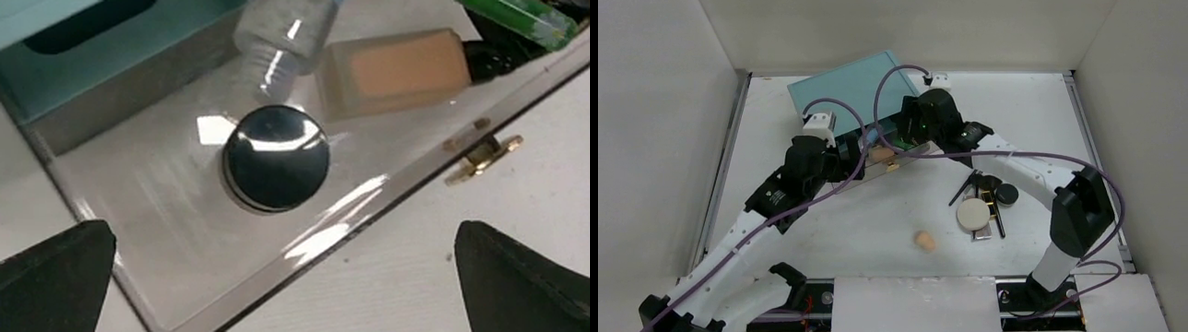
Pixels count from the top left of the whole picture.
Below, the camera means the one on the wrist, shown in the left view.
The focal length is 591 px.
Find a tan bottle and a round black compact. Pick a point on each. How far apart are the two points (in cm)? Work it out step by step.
Tan bottle: pixel (391, 71), depth ≈ 27.5 cm
Round black compact: pixel (278, 157), depth ≈ 25.1 cm
Gap in the image plane ≈ 6.6 cm
Depth gap = 27.5 - 25.1 = 2.4 cm
Straight-line distance = sqrt(gap in the image plane^2 + depth gap^2) = sqrt(6.6^2 + 2.4^2) = 7.0 cm
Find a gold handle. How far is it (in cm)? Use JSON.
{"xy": [486, 155], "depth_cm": 26.8}
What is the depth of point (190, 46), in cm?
30.1
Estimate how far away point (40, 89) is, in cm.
26.4
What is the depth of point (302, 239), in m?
0.37
